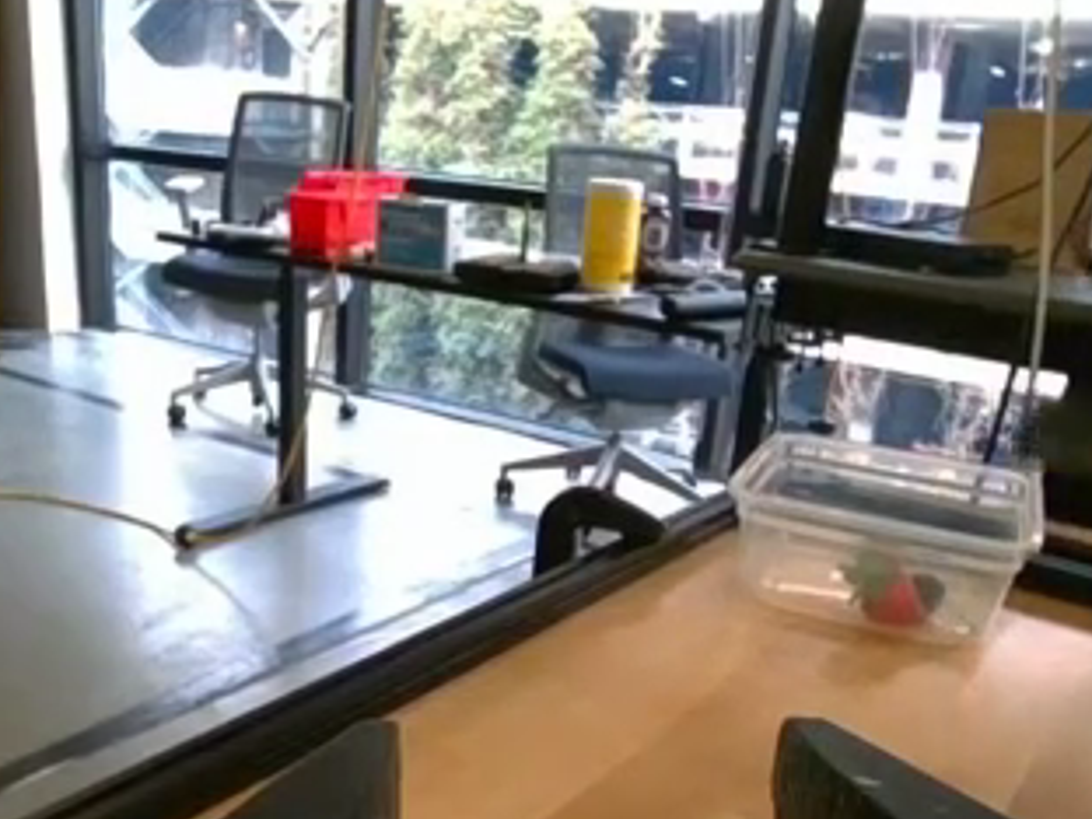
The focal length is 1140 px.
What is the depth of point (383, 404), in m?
4.355
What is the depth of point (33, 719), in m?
2.111
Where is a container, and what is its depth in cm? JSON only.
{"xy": [887, 537], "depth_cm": 60.5}
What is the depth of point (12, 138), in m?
4.503
